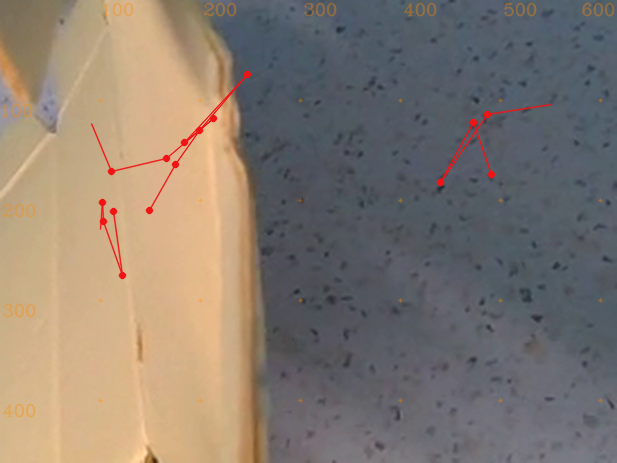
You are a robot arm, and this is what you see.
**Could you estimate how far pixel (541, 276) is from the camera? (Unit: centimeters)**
around 27.0 cm

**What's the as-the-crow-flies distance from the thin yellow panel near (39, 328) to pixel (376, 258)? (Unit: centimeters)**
around 11.0 cm

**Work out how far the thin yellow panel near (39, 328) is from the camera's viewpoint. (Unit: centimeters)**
around 22.6 cm

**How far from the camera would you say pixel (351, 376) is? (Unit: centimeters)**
around 27.1 cm

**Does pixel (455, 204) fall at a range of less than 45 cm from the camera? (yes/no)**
yes

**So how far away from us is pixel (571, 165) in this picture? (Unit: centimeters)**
around 28.3 cm

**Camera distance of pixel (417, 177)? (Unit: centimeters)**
around 29.4 cm

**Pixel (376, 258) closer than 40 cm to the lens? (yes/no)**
yes

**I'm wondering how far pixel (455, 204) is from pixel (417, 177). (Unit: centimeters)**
around 1.6 cm

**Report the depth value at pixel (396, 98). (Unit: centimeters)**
around 30.9 cm

